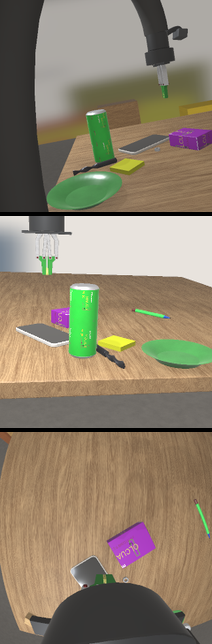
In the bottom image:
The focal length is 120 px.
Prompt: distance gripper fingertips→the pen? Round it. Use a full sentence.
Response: The separation between the fingertips and the pen measures 13 inches.

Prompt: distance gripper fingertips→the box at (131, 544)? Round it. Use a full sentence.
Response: The separation between the fingertips and the box at (131, 544) measures 5 inches.

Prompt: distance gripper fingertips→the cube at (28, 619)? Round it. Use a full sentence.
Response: The separation between the fingertips and the cube at (28, 619) measures 12 inches.

